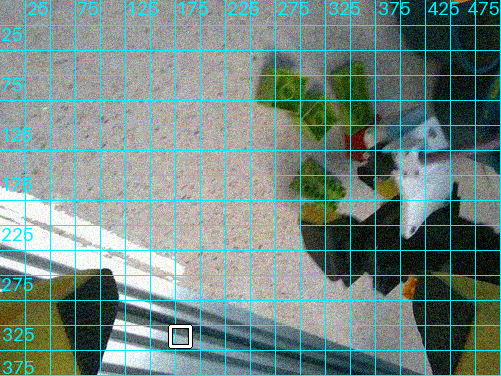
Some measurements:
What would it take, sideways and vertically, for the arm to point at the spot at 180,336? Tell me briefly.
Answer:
Just 7.8 cm left and 21.8 cm down.
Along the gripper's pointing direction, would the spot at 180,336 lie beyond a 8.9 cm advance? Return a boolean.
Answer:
true
